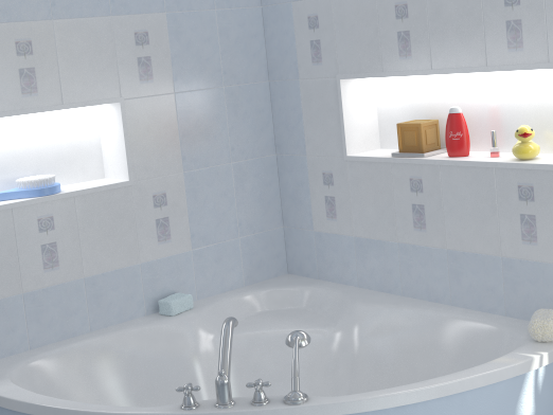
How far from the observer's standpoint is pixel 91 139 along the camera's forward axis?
3869 mm

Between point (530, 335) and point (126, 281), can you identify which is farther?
point (126, 281)

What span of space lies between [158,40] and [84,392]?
1410 millimetres

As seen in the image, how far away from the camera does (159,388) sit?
12.1 feet

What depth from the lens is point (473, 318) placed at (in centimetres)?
342

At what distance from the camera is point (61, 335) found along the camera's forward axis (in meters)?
3.65

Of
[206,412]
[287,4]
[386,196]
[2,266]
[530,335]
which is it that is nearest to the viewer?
[206,412]

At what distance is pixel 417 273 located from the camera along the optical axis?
3688 millimetres

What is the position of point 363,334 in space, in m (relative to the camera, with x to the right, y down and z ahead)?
(0.34, 0.48, 3.65)

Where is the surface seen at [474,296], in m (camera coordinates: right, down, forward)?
(0.73, 0.33, 3.49)

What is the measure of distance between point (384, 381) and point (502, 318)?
52cm

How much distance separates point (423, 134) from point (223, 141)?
915mm

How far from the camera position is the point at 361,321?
12.1 ft

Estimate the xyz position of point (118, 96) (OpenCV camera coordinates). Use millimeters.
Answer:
(-629, -440, 3716)

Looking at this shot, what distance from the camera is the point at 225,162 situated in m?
4.07

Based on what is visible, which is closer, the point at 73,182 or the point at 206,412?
the point at 206,412

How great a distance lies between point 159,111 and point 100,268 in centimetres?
68

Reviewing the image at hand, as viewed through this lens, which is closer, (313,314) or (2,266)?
(2,266)

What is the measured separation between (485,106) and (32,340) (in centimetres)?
192

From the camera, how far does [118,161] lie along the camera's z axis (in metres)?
3.81

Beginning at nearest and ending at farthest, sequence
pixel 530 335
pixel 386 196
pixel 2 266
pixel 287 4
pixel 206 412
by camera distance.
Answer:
pixel 206 412 → pixel 530 335 → pixel 2 266 → pixel 386 196 → pixel 287 4

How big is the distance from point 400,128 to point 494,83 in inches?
16.1

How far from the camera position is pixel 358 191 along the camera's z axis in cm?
386
